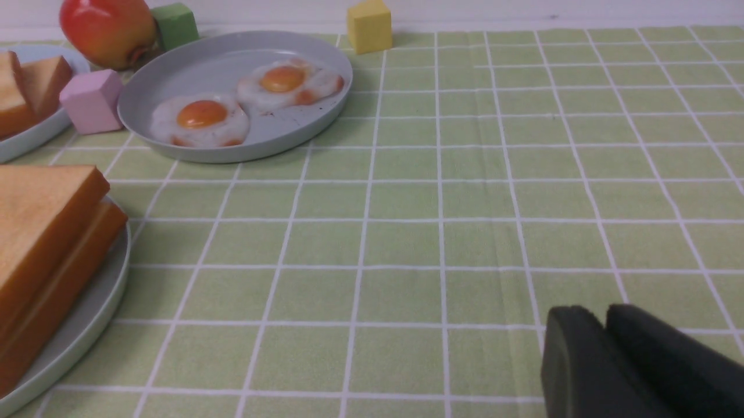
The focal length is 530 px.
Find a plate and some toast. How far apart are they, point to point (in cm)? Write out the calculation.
Plate: at (205, 65), depth ≈ 48.7 cm
Toast: at (45, 314), depth ≈ 26.7 cm
Gap across the image ≈ 18.9 cm
Depth gap = 48.7 − 26.7 = 22.0 cm
Distance = √(gap across the image² + depth gap²) = √(18.9² + 22.0²) = 29.0 cm
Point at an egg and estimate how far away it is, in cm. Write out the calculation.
Pixel: (200, 121)
Opposite edges: (151, 120), (249, 120)
Size in the image = 249 − 151 = 98 px
True size ≈ 7.8 cm
Distance from the camera = focal length × true size ÷ size in the image = 530 × 7.8 ÷ 98 = 42.2 cm
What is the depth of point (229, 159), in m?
0.375
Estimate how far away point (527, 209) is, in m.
0.332
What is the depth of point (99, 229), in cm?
29.3
